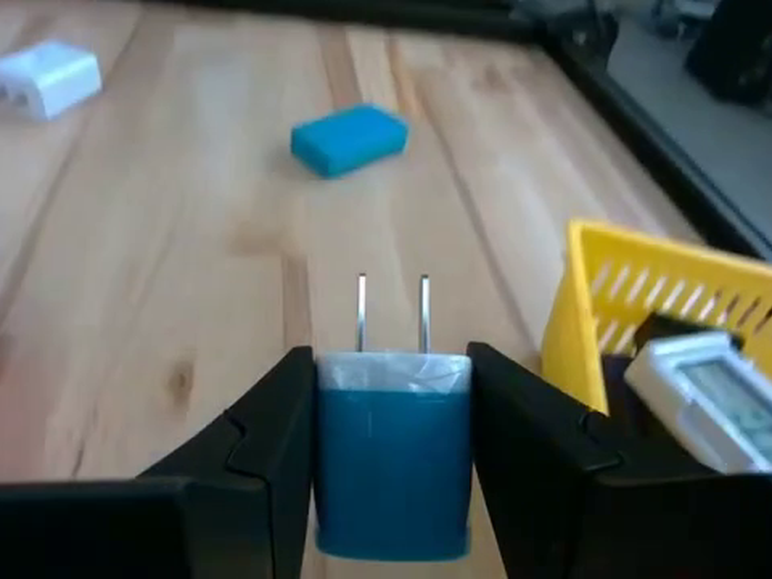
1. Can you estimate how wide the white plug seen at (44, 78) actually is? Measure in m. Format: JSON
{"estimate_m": 0.054}
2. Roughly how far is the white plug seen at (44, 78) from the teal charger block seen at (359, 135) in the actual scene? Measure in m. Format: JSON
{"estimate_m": 0.172}
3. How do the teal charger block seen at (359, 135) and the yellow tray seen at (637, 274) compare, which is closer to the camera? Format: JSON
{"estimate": "yellow tray"}
